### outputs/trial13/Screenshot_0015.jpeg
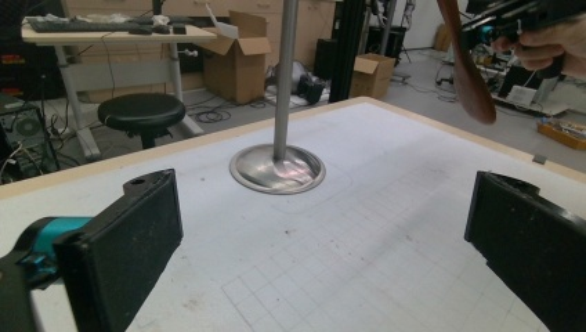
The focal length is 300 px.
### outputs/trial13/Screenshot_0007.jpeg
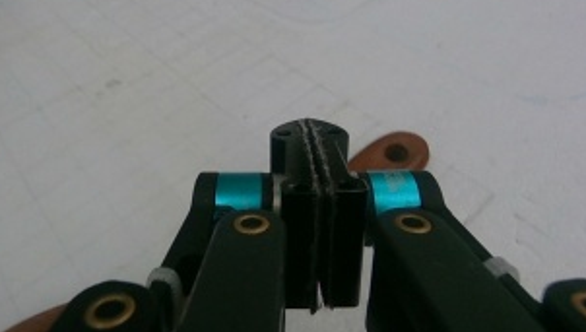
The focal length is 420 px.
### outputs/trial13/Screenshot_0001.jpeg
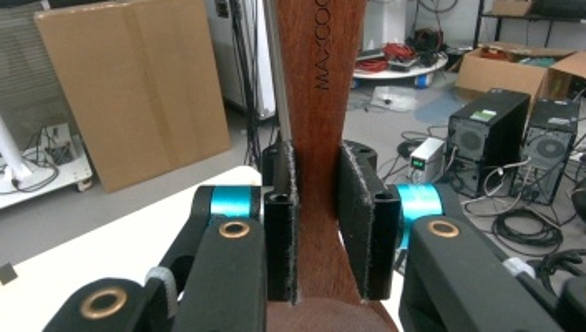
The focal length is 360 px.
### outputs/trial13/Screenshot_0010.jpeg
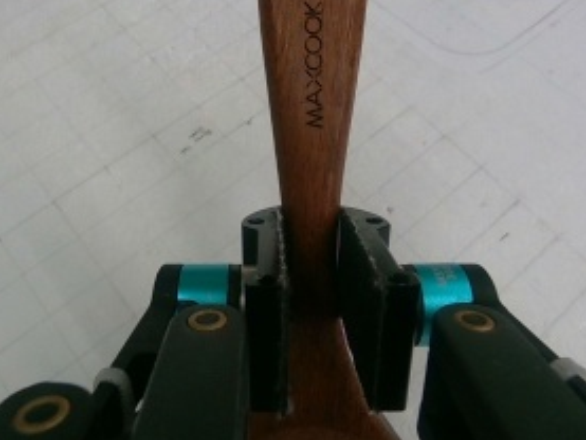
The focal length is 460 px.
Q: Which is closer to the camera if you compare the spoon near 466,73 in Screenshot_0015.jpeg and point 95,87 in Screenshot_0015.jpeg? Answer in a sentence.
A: Measured from the camera, the closer of the spoon near 466,73 in Screenshot_0015.jpeg and point 95,87 in Screenshot_0015.jpeg is the spoon near 466,73 in Screenshot_0015.jpeg.
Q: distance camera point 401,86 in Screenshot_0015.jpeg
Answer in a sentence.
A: The distance between the camera and point 401,86 in Screenshot_0015.jpeg comes out to 11.4 feet.
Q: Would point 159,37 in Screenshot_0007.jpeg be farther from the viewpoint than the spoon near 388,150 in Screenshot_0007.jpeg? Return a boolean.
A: true
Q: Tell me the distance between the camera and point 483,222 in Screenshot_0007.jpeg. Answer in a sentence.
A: Measured from the camera, point 483,222 in Screenshot_0007.jpeg is 0.6 feet away.
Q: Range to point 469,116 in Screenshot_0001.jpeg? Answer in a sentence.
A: From the lens, point 469,116 in Screenshot_0001.jpeg is about 4.9 feet away.
